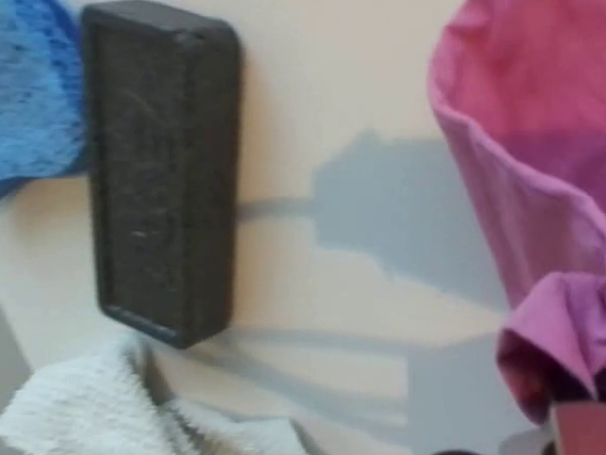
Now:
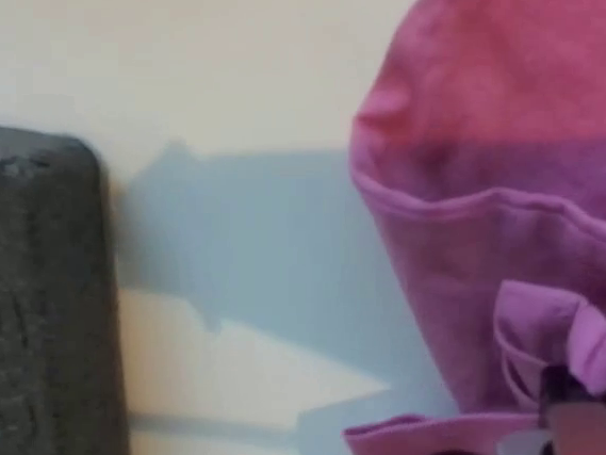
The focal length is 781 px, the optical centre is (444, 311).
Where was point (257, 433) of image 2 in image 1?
[328, 266]
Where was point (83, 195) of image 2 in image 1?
[226, 62]
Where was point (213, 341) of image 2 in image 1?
[304, 190]
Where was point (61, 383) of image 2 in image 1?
[193, 202]
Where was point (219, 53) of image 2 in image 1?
out of view
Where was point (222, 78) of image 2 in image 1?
out of view
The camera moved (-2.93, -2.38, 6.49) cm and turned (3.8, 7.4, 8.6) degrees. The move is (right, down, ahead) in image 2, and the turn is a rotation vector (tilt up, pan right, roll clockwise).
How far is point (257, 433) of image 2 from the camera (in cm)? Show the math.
Match in image 1: (328, 266)
Lens distortion: small
Without the rotation = (328, 266) rotated by (-3.8, -7.4, -8.6) degrees = (221, 343)
Disparity in y = 343 - 433 = -90 px
Pixels from centre = 343 - 311 = 32 px
Depth = (focal length * move down - pixels from centre * move ahead) / disparity = (781 * (-2.38) - 32 * 6.49) / (-90) = (-1858.78 - 207.68) / (-90) = -2066.46 / (-90) = 23.0 cm
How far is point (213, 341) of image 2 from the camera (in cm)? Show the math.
Match in image 1: (304, 190)
Lens distortion: small
Without the rotation = (304, 190) rotated by (-3.8, -7.4, -8.6) degrees = (185, 270)
Disparity in y = 270 - 341 = -71 px
Pixels from centre = 270 - 311 = -41 px
Depth = (focal length * move down - pixels from centre * move ahead) / disparity = (781 * (-2.38) - (-41) * 6.49) / (-71) = (-1858.78 - (-266.09)) / (-71) = -1592.69 / (-71) = 22.4 cm
